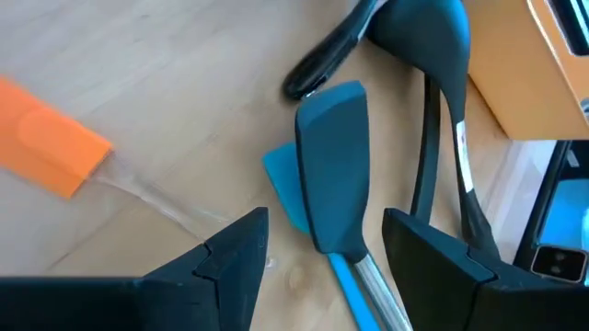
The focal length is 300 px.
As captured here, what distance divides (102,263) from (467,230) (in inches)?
11.64

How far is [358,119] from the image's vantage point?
0.197 m

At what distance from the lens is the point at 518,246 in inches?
14.15

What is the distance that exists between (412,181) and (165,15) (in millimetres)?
230

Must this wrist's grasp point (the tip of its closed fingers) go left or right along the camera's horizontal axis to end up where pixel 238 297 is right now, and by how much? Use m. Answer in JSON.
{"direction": "left", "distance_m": 0.024}

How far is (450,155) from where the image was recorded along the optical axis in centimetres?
30.4

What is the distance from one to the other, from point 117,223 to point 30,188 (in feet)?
0.127

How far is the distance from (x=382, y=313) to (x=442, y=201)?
0.129 m

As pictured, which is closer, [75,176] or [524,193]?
[75,176]

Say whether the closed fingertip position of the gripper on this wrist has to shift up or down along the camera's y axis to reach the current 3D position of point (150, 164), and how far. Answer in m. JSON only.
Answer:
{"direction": "up", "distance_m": 0.021}

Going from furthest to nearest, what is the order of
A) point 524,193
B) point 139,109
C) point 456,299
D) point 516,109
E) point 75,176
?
point 524,193 > point 516,109 > point 139,109 > point 75,176 > point 456,299

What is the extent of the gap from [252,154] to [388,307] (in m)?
0.151

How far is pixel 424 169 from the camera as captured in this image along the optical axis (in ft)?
0.816

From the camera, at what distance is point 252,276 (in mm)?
84

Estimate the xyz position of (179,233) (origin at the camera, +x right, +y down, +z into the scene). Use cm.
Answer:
(-6.5, 3.6, 16.4)

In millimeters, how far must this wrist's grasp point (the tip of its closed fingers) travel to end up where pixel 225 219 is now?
88

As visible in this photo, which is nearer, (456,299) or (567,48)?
(456,299)

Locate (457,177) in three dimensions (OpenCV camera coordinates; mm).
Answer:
(150, 9, 276)

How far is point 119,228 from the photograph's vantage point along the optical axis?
15.0 cm

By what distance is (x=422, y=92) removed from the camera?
293 millimetres

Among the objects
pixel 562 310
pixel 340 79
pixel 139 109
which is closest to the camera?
pixel 562 310

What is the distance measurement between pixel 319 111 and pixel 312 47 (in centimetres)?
8.9

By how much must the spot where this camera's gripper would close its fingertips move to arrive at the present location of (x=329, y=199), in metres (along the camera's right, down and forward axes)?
(0.010, 0.000, 0.073)

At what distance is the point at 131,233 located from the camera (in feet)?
0.500

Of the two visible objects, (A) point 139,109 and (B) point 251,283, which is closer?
(B) point 251,283

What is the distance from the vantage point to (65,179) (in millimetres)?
138

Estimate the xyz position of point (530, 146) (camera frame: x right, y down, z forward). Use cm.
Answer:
(32.0, -3.0, 40.5)
